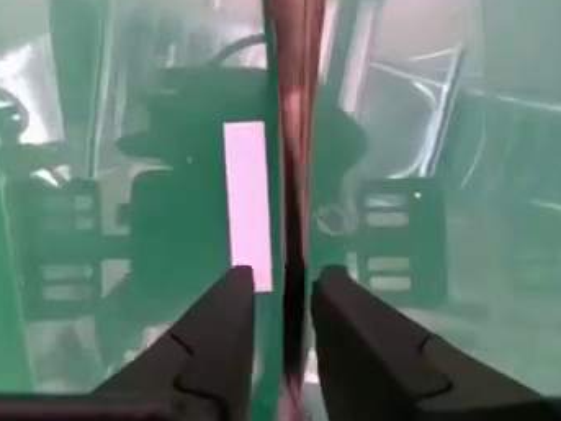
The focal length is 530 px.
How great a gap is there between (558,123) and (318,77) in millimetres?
64

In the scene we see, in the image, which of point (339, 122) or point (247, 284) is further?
point (339, 122)

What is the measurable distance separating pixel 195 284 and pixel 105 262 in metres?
0.023

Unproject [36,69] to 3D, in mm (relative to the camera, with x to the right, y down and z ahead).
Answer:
(-57, -33, 118)

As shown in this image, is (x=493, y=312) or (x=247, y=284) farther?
(x=493, y=312)

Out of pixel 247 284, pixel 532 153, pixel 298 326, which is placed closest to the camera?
pixel 247 284

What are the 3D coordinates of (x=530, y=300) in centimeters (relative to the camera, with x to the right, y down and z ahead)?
(6.5, 2.3, 14.4)

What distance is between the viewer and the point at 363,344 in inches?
2.96

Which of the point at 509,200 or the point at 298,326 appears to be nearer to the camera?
the point at 298,326

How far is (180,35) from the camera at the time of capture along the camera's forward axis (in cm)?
12.1

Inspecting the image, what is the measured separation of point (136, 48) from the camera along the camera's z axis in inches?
4.74

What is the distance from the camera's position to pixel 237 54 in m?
0.121

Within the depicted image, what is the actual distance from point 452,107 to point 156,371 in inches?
3.79

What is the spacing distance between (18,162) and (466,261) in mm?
114

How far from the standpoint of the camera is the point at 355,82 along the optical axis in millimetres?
120

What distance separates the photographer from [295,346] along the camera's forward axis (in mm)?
114

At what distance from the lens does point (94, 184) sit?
0.124 meters

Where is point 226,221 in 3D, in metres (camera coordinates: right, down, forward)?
(-0.013, 0.003, 0.126)

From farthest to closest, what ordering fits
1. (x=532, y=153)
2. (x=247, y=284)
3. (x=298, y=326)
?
(x=532, y=153) > (x=298, y=326) > (x=247, y=284)

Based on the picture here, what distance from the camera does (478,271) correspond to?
0.140 metres

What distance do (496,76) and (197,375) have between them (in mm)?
105

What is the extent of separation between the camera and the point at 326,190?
0.124 metres

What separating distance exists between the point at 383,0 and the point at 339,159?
36 millimetres
